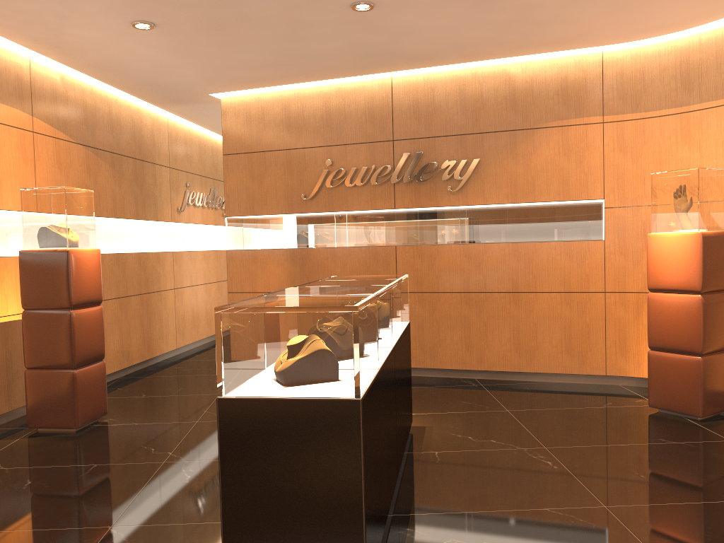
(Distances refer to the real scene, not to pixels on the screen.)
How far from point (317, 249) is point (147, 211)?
2.37 m

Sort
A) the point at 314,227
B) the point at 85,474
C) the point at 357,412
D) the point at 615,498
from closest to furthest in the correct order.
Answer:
the point at 357,412, the point at 615,498, the point at 85,474, the point at 314,227

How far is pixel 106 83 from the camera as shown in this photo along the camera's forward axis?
688cm

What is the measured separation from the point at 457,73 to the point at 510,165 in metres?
1.12

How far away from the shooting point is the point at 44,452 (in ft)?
15.1

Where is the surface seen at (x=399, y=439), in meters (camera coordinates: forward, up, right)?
(3.90, -1.05, 0.23)

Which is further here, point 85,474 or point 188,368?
point 188,368

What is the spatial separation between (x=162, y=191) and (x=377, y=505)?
647cm

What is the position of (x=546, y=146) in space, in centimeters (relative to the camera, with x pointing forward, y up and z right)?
(632, 126, 186)

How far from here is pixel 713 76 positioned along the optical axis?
5535mm

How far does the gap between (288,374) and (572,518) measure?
181 cm

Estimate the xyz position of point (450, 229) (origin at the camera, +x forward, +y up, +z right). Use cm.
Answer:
(670, 45, 94)

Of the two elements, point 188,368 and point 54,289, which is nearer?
point 54,289

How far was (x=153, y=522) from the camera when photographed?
133 inches

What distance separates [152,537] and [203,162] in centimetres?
733

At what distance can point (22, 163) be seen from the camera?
5.68m

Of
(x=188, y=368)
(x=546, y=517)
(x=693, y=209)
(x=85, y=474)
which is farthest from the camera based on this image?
(x=188, y=368)

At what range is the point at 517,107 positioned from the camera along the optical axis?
6.40 m

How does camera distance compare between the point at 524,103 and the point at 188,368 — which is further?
the point at 188,368

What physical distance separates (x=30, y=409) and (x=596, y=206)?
544 centimetres

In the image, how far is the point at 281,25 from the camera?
5.23 meters

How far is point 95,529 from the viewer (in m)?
3.31

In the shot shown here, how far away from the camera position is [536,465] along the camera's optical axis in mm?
4079
